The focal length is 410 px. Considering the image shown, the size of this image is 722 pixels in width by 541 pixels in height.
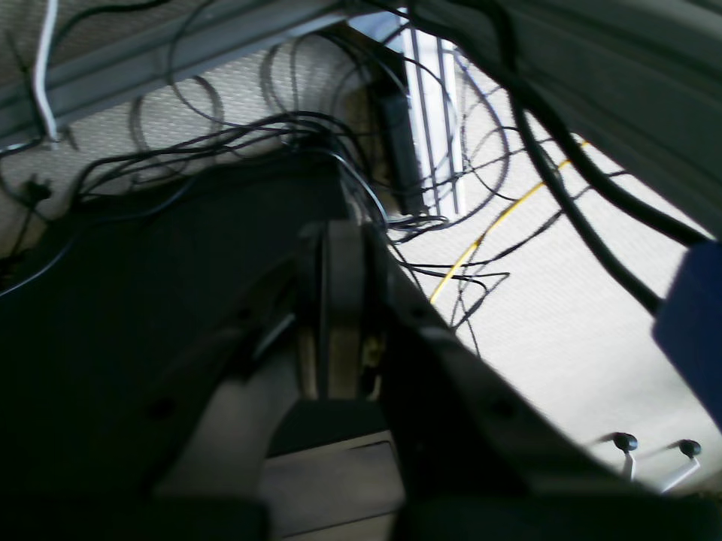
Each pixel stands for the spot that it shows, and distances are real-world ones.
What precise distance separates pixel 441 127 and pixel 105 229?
0.50 metres

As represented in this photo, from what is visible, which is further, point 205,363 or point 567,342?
point 567,342

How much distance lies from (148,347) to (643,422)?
5.196 feet

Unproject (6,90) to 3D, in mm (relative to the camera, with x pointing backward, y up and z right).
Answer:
(-486, 227, -447)

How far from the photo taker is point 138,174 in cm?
61.5

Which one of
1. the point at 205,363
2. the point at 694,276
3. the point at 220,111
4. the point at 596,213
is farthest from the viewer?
the point at 596,213

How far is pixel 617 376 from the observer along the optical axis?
47.15 inches

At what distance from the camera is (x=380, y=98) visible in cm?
56.9

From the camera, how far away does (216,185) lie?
22.75 inches

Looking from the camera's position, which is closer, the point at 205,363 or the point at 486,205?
the point at 205,363

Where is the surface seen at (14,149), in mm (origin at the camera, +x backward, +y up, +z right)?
(-560, 176, -502)

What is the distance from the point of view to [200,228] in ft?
1.65

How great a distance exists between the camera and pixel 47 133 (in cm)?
50.0

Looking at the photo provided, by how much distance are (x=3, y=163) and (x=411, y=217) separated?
0.63 meters

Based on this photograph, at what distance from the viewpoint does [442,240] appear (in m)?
0.78

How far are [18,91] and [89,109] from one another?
0.09 m

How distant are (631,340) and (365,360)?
1233 mm

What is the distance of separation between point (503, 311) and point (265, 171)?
65.2 cm

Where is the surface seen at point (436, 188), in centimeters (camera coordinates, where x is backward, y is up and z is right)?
(-66.1, 13.1, 11.9)

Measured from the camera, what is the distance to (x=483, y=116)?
24.96 inches

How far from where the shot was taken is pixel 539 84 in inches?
8.66

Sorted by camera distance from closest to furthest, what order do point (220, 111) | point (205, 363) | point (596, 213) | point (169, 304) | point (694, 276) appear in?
point (205, 363) < point (694, 276) < point (169, 304) < point (220, 111) < point (596, 213)
